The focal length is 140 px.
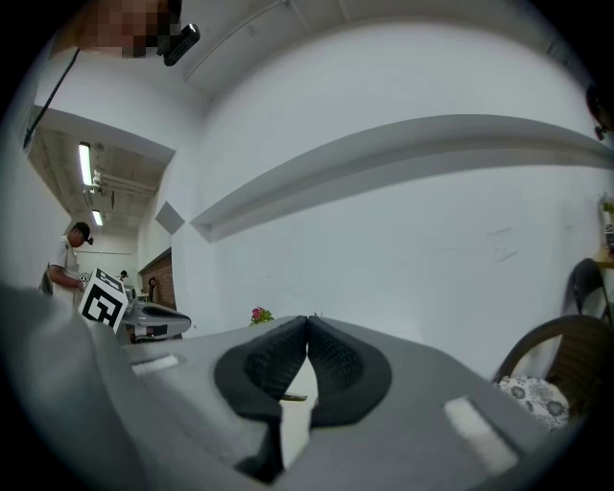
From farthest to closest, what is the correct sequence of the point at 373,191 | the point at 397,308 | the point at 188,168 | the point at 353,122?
the point at 188,168 > the point at 373,191 > the point at 397,308 > the point at 353,122

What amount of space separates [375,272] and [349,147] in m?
0.489

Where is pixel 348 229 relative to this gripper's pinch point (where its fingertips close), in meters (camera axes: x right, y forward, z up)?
(0.169, 0.462, 0.110)

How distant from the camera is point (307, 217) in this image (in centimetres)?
65.0

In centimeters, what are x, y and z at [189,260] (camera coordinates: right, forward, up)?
(-82.6, 83.6, -11.5)

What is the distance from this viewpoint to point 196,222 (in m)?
0.907

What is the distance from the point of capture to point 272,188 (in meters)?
0.702

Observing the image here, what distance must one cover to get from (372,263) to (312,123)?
1.985ft

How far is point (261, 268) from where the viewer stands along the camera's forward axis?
0.746 meters

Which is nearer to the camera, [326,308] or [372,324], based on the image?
[372,324]

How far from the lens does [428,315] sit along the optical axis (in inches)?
16.38

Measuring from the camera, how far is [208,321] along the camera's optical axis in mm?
838

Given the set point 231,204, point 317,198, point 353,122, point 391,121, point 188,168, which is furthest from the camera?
point 188,168

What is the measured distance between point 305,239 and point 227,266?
0.589m

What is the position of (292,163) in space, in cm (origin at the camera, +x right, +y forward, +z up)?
(-6.6, 53.9, 32.5)

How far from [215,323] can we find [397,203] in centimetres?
131.7

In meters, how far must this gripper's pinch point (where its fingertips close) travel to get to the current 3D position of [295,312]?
0.603

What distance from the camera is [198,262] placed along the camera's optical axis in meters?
0.888

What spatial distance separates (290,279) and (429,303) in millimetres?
588

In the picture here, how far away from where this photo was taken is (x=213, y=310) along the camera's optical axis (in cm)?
89.4

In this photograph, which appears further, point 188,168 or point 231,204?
point 188,168

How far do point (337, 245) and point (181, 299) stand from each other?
1.176 m

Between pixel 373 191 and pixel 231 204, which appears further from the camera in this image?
pixel 231 204

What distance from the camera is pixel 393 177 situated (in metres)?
0.502

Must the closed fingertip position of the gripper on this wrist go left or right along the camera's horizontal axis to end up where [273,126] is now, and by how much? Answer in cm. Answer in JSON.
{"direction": "left", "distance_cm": 16.0}

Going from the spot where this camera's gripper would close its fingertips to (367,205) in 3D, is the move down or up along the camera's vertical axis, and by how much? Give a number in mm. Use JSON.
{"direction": "up", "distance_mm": 205}

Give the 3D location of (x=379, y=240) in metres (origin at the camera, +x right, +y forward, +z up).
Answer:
(0.268, 0.516, 0.014)
